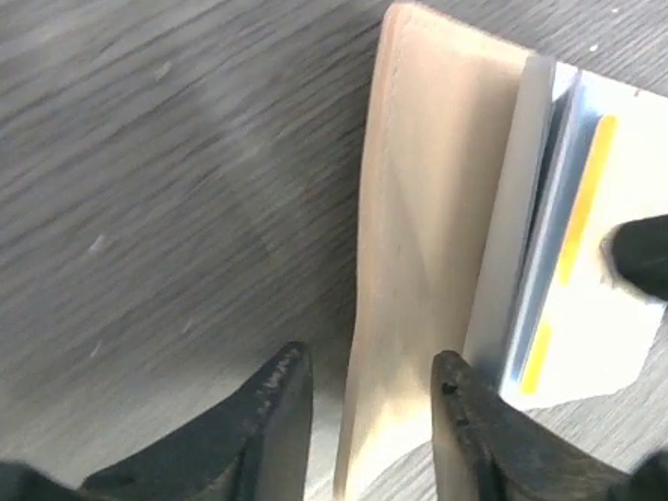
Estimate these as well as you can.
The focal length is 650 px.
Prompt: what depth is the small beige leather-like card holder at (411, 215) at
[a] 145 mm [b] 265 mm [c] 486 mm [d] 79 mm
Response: a

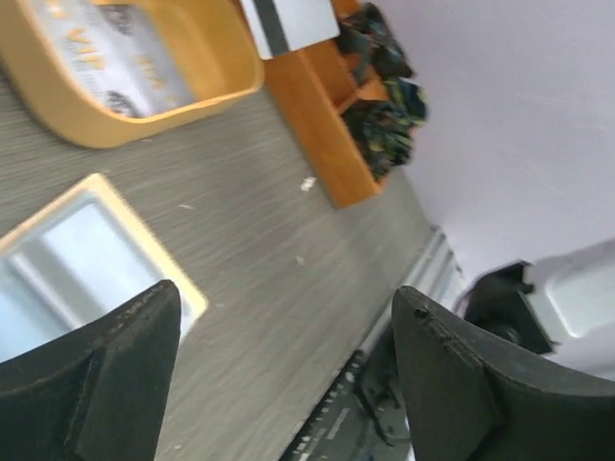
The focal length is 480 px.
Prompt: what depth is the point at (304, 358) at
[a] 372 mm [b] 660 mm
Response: a

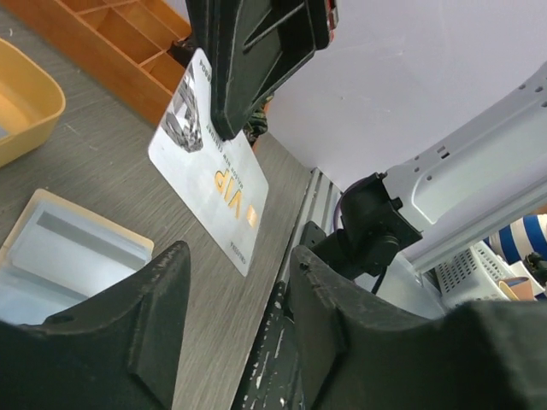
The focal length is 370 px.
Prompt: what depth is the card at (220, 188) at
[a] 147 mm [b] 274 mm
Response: a

